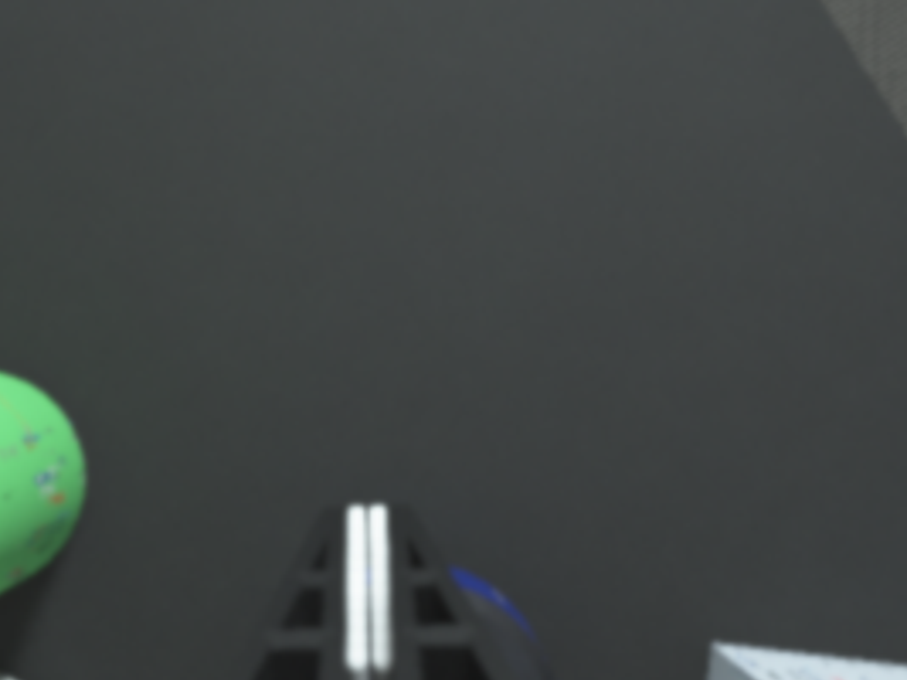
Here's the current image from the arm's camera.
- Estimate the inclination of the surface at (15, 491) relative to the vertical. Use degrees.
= 0
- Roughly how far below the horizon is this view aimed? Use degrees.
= 85
